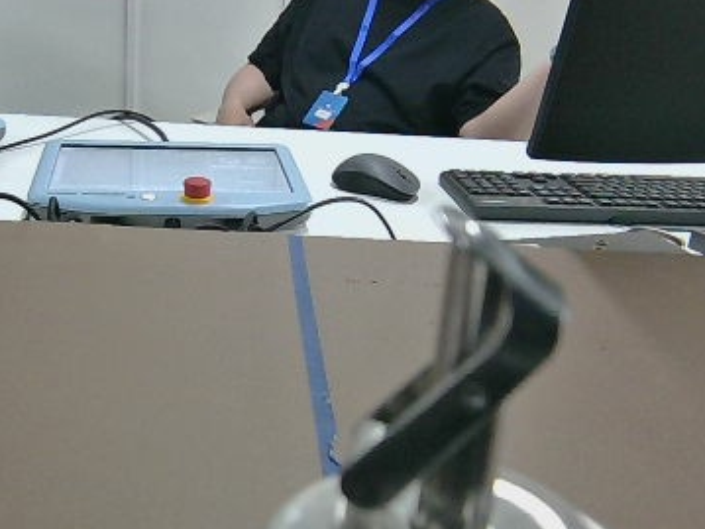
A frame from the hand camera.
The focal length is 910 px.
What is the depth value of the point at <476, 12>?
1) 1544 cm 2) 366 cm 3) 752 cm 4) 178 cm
4)
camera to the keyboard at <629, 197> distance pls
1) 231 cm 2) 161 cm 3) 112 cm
3)
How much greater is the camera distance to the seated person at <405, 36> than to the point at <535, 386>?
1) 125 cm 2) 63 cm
1)
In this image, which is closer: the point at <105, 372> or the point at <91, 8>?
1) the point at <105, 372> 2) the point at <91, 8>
1)
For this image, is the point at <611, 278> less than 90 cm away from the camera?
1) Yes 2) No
1)
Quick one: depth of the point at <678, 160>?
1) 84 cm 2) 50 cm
1)
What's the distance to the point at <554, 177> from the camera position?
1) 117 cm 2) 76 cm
1)
